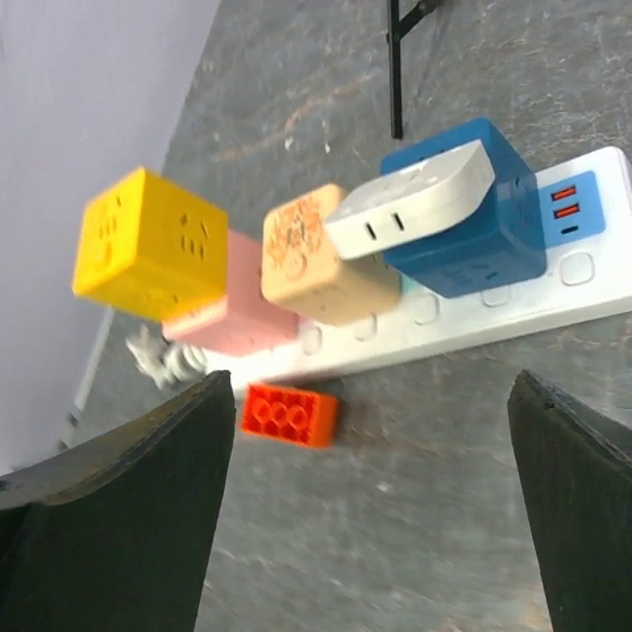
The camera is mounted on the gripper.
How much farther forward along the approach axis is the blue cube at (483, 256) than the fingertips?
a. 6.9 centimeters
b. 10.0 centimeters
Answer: b
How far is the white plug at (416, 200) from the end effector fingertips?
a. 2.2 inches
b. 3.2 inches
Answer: b
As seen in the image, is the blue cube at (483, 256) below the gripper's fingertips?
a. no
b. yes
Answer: a
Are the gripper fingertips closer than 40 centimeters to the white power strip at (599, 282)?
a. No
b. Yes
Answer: b
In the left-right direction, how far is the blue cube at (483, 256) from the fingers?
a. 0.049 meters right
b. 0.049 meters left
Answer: a
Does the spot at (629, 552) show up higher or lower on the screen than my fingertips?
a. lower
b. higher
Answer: a
